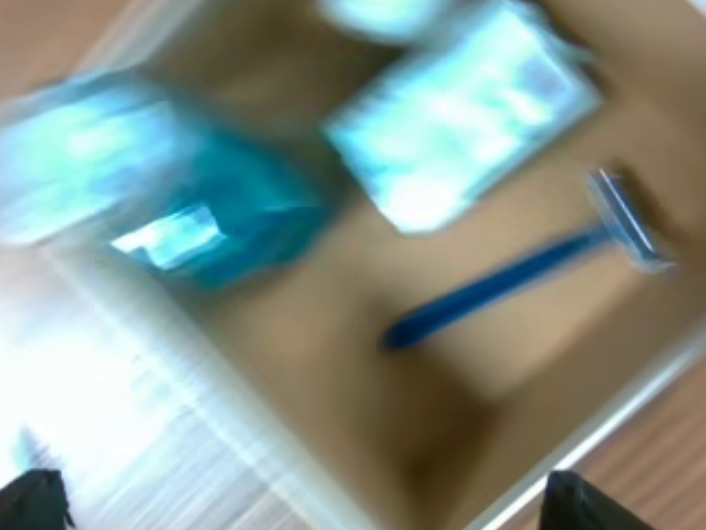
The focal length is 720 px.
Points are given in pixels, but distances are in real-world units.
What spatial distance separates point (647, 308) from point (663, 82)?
0.083 m

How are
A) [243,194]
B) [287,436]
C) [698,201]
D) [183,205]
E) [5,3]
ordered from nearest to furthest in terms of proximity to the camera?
[183,205] → [243,194] → [287,436] → [698,201] → [5,3]

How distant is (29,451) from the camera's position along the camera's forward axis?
0.339 metres

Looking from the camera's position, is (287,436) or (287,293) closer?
(287,436)

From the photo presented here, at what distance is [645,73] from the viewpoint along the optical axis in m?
0.273

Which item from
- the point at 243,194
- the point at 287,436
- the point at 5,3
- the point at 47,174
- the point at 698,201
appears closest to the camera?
the point at 47,174

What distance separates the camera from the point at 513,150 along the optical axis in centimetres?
27.9

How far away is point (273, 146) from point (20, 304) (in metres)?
0.146

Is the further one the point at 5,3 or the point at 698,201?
the point at 5,3

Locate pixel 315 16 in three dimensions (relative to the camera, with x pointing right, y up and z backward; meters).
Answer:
(-0.016, 0.107, -0.305)

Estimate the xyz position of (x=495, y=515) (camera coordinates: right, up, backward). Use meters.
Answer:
(0.041, -0.073, -0.211)

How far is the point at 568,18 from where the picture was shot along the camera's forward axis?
0.284m

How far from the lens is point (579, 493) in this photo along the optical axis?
0.280 ft

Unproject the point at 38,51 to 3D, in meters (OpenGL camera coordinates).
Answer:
(-0.149, 0.101, -0.325)

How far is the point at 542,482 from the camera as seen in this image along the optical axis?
209 millimetres

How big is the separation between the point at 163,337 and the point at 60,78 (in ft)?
0.542

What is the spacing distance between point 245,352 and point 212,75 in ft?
0.404

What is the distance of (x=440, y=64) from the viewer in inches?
10.93

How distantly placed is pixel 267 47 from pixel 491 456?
0.623 ft

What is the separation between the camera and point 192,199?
0.185 metres

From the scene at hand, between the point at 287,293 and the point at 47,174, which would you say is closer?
the point at 47,174

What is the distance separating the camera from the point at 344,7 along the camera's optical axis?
242 millimetres

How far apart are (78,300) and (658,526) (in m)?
0.275
